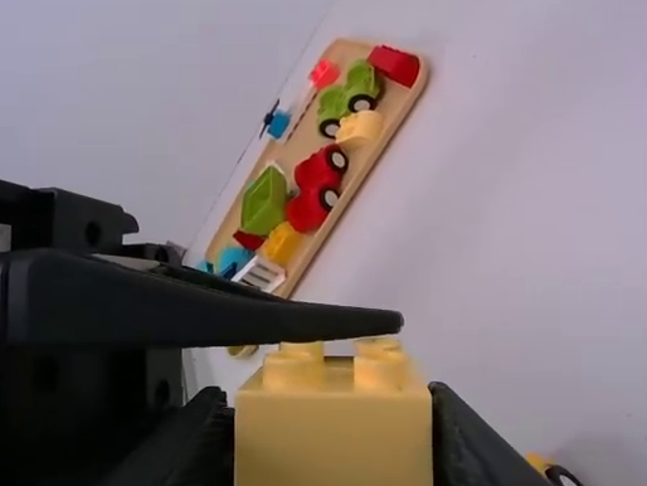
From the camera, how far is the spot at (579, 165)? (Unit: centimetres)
Approximately 30.3 centimetres.
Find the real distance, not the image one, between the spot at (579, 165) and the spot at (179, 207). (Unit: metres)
Approximately 0.674 metres.
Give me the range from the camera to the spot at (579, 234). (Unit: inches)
Close to 11.2 inches.
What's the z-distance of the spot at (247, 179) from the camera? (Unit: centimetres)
That's 75.4 centimetres.
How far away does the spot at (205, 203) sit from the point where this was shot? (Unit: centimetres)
Depth: 85.5 centimetres.
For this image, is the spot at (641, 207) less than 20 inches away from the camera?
yes
